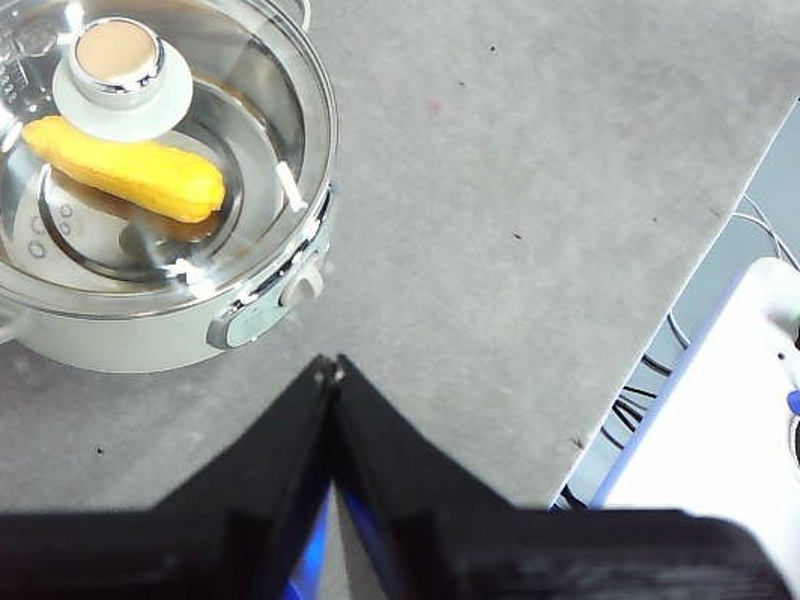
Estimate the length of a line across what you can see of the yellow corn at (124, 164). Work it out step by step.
Real span: about 13.6 cm
Edges: (25, 129), (222, 200)
Span in pixels = sqrt((222 - 25)^2 + (200 - 129)^2) = 209 px
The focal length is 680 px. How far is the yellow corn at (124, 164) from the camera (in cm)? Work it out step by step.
Depth = focal length * real span / span in pixels = 680 * 13.6 / 209 = 44.2 cm
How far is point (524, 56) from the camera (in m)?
0.617
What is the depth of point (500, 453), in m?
0.480
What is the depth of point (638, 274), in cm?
54.7
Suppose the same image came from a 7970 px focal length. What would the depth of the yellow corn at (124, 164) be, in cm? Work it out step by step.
Depth = focal length * real span / span in pixels = 7970 * 13.6 / 209 = 518.6 cm
